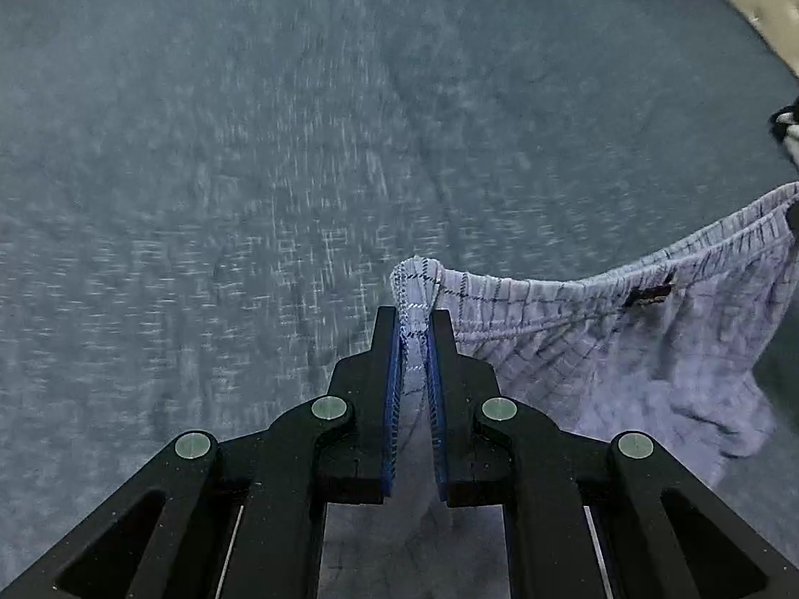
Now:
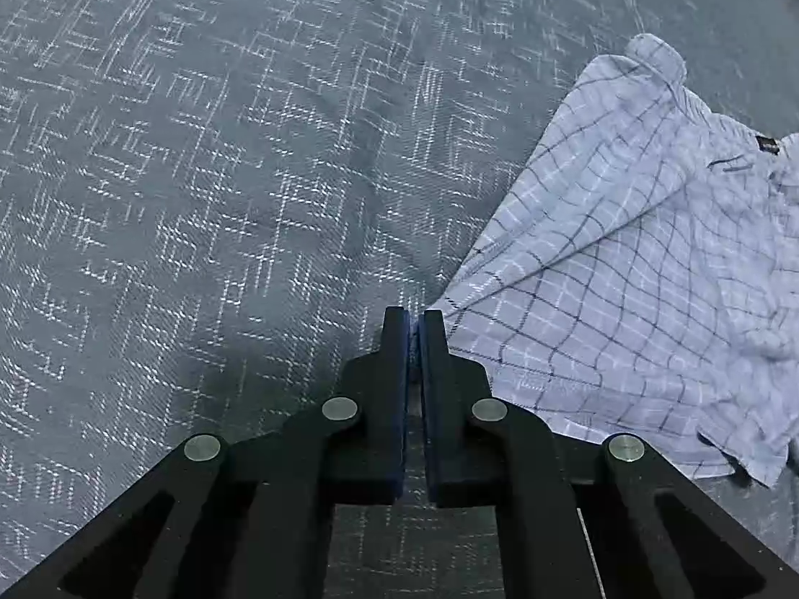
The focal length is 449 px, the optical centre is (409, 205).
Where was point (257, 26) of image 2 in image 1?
[92, 349]
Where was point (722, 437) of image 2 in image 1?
hidden
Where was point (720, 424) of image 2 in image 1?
hidden
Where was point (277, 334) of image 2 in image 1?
hidden
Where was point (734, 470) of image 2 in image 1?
hidden
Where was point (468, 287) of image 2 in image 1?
hidden
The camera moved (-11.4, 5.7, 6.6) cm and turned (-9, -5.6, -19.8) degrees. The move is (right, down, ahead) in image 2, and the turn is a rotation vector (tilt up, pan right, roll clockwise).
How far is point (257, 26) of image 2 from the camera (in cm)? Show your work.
Match in image 1: (92, 349)
Lens distortion: too large to triangulate
Depth by eye ≈ 15.7 cm
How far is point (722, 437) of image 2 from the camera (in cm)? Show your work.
Match in image 1: hidden, so can't triangulate
Depth by eye ≈ 13.7 cm
